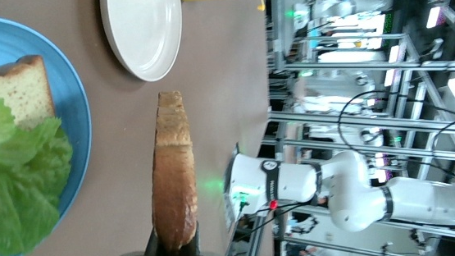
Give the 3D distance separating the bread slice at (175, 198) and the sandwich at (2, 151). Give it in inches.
7.0
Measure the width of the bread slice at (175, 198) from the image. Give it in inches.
0.7
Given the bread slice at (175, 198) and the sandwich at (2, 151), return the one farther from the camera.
sandwich
